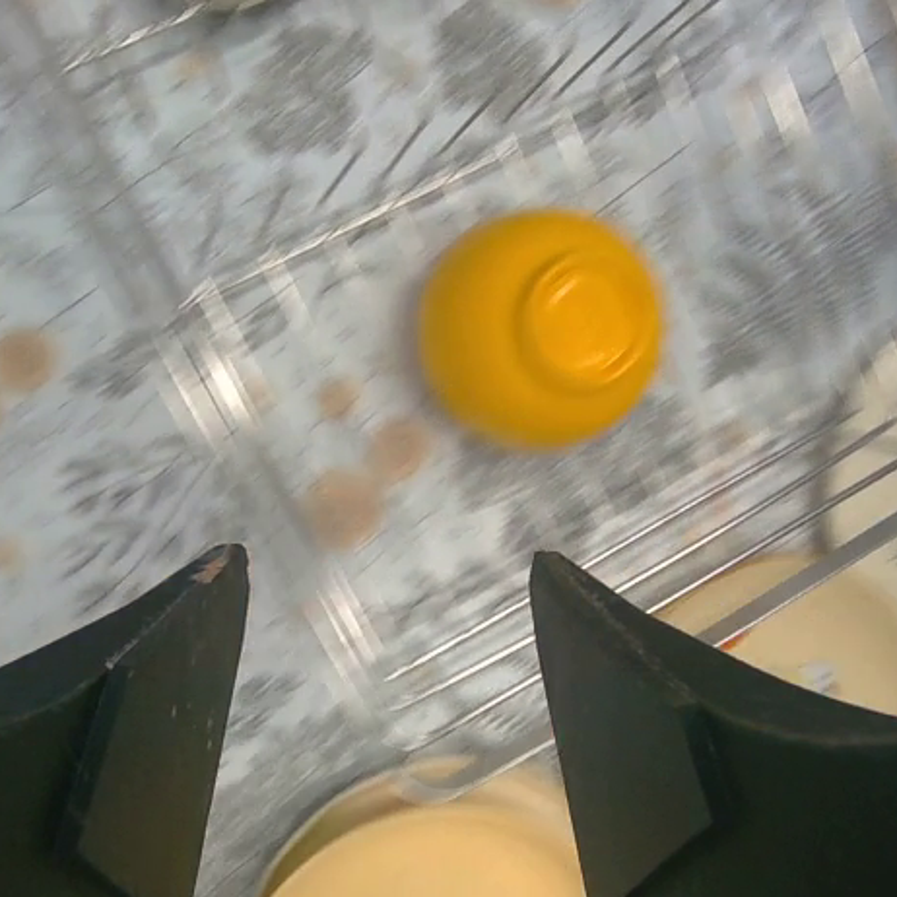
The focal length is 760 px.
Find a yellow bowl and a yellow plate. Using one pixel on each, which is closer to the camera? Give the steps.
Yellow bowl: at (540, 301), depth ≈ 29.4 cm
Yellow plate: at (843, 641), depth ≈ 40.9 cm
Comparison: 29.4 < 40.9
Answer: yellow bowl
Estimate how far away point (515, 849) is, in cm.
38.1
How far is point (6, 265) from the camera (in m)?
0.34
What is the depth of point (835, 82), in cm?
40.0
